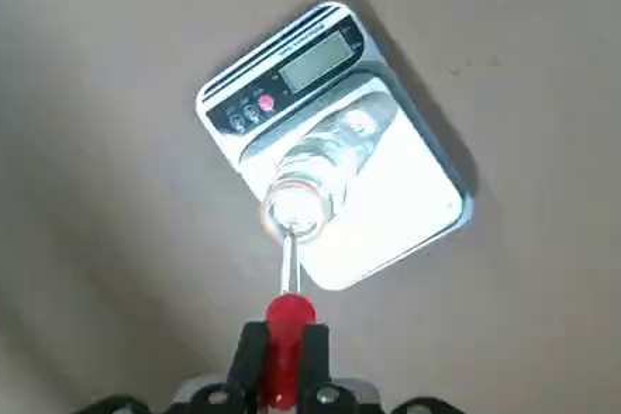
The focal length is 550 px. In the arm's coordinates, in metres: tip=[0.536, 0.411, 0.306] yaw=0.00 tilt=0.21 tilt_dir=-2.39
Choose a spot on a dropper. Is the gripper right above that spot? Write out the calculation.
Dropper: pixel (286, 328)
Spot straight below the gripper: (362, 142)
Error right in the image ≈ 0.000 m
Error up in the image ≈ 0.008 m (measured in the arm's xy plane; from this camera angle, the point appears below the landing spot)
Image right, in the arm's axes = (cos(yaw), sin(yaw)) = (cos(0.00), sin(0.00)) = (1.000, 0.000)
Image up, in the arm's axes = (-sin(yaw), cos(yaw)) = (0.000, 1.000)
Move = error right × image right + error up × image up = 0.000 × (1.000, 0.000) + 0.008 × (0.000, 1.000) = (0.000, 0.008) m
Target = tip + move = (0.536, 0.411) + (0.000, 0.008) = (0.536, 0.419) m
Length of the move = √(0.000² + 0.008²) = 0.008 m
Lined up (within 0.02 m)? 0.008 < 0.02, so yes
